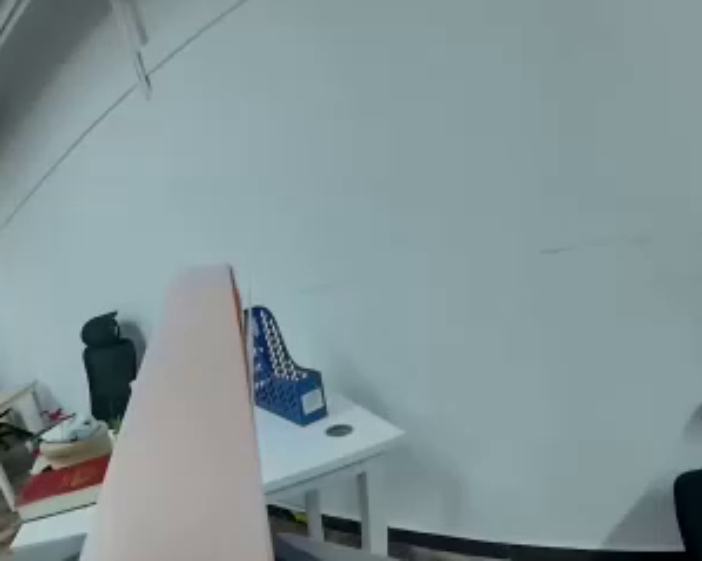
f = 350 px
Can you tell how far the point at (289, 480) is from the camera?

2.2 ft

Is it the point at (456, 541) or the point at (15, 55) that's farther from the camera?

The point at (15, 55)

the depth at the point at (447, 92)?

3.5 ft

